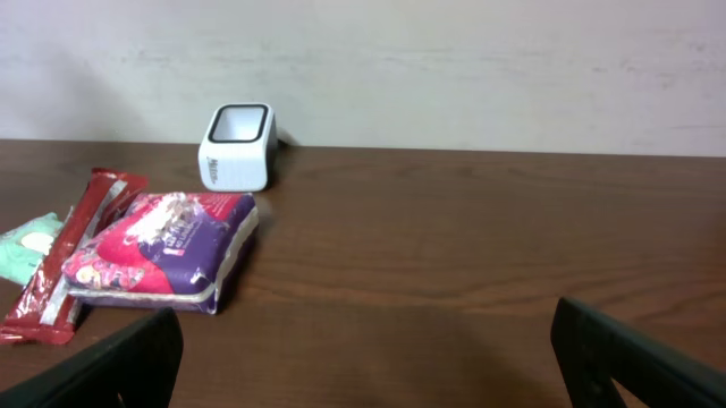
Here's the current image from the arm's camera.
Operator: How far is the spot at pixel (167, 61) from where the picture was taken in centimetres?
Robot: The depth is 56.3 centimetres.
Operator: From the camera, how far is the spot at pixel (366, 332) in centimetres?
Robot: I'd say 30.0 centimetres.
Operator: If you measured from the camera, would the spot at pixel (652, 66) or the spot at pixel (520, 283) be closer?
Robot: The spot at pixel (520, 283) is closest.
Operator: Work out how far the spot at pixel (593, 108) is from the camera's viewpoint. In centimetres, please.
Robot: Somewhere near 53.5 centimetres.
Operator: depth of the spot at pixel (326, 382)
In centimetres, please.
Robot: Estimated at 26.4 centimetres.
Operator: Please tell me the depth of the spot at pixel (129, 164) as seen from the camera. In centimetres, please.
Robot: I'd say 57.4 centimetres.
